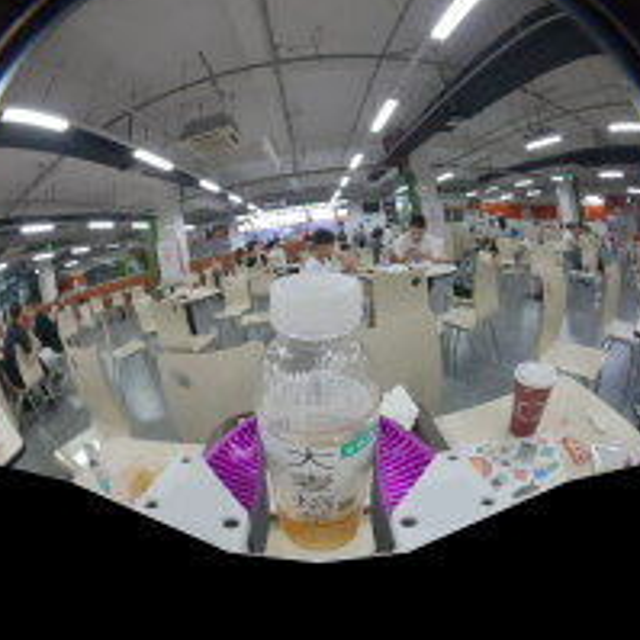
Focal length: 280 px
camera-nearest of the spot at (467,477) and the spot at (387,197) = the spot at (467,477)
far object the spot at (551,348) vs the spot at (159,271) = the spot at (159,271)
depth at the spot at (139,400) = 2.46 m
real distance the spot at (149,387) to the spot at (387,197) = 7.50 m
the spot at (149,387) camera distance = 2.76 m
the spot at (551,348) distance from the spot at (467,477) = 1.63 m
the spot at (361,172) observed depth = 7.25 m
